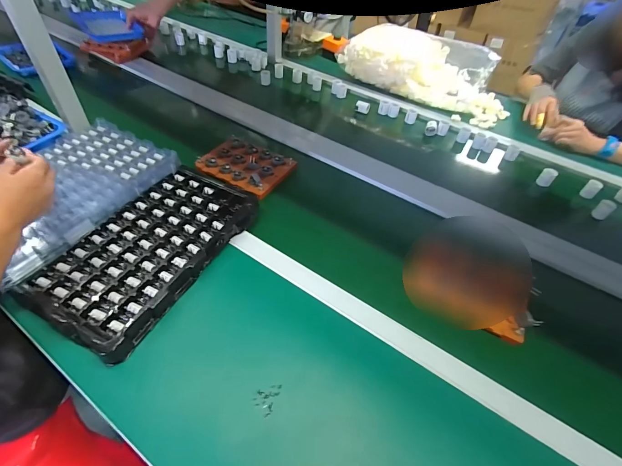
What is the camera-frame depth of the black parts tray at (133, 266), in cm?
57.9
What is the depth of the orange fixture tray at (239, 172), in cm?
74.3
